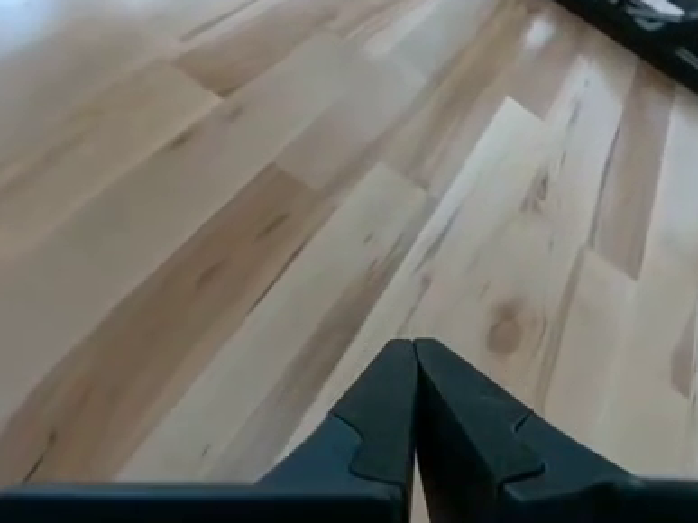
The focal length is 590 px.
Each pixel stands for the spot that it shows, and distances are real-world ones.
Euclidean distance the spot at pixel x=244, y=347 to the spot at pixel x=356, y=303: 6.0 centimeters
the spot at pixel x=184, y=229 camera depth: 27.2 centimeters
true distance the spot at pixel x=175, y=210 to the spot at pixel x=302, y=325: 8.1 centimeters
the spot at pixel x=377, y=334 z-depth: 27.5 centimeters
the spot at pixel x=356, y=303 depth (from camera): 28.2 centimeters
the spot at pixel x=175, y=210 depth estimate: 27.7 centimeters
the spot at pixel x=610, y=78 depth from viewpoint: 51.5 centimeters
